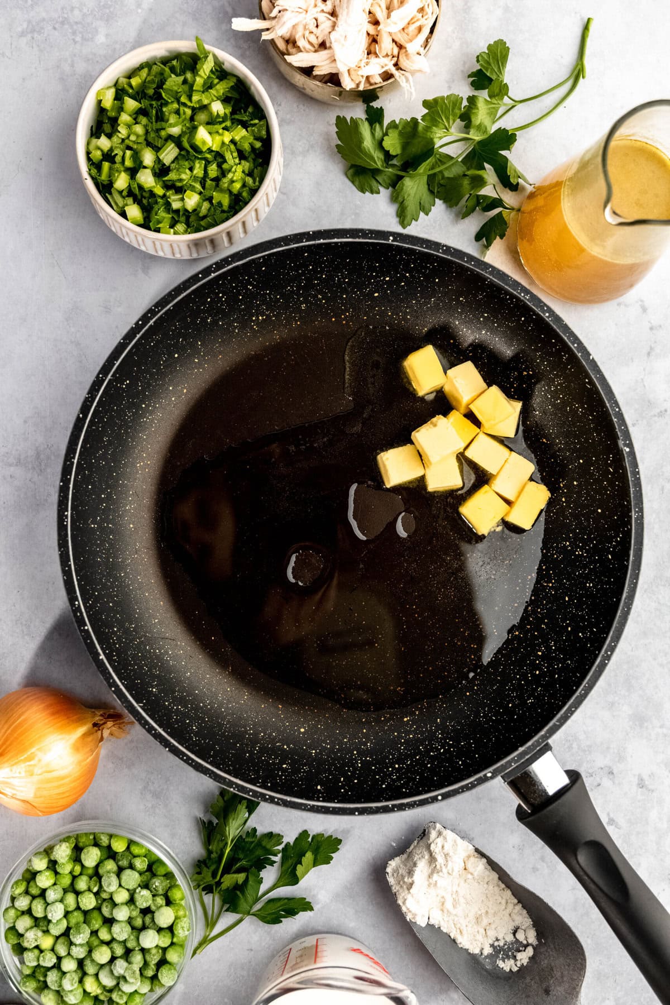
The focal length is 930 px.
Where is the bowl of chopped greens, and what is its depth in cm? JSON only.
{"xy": [179, 149], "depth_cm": 48.4}
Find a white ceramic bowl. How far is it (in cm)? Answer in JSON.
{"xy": [204, 236], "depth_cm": 48.4}
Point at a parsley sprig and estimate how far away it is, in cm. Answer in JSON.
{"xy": [444, 129], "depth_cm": 49.3}
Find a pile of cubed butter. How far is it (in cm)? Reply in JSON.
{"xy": [467, 442], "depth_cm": 51.3}
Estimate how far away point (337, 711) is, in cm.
52.7
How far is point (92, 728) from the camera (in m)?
0.511
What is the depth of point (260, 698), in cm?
52.8
